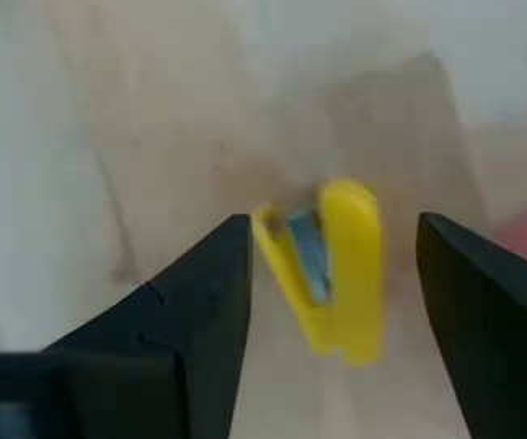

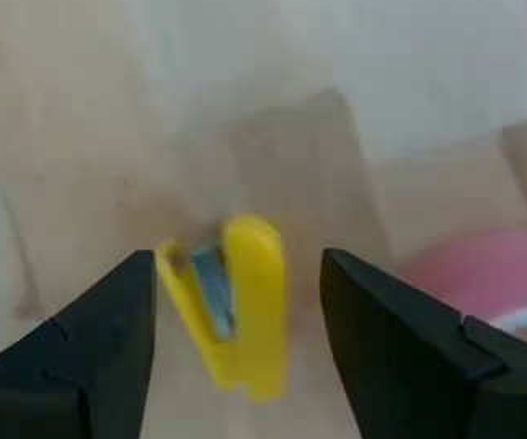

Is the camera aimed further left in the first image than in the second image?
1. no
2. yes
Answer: 2
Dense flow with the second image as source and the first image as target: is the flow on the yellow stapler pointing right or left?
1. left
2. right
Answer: 2
